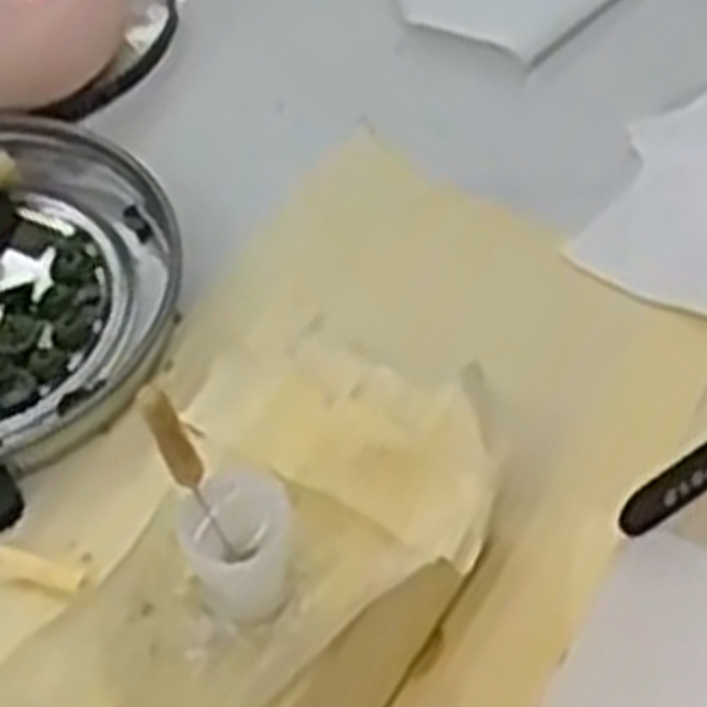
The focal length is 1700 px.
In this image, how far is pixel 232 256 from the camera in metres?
0.309

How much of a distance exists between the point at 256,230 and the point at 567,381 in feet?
0.215

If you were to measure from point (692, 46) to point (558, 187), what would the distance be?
0.152 ft

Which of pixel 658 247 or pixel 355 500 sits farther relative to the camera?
pixel 658 247

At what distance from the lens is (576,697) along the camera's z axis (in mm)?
250

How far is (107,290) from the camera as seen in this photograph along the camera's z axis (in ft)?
1.009

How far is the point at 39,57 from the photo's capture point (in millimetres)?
324

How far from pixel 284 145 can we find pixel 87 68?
4.1cm

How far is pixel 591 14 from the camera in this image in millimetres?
339

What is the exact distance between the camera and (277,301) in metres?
0.302

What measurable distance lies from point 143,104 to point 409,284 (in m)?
0.066

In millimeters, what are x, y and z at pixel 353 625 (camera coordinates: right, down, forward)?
(0, 36, 227)

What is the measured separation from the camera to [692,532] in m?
0.265

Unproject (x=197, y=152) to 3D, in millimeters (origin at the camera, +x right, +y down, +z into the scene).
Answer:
(-29, -38, 323)

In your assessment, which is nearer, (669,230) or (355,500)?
(355,500)

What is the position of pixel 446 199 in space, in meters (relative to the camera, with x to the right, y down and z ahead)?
(0.017, -0.028, 0.312)

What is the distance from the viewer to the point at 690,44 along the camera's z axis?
33.4cm

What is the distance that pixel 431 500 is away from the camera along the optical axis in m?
0.236

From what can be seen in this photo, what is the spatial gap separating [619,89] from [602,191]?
1.05 inches

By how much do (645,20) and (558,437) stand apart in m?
0.104
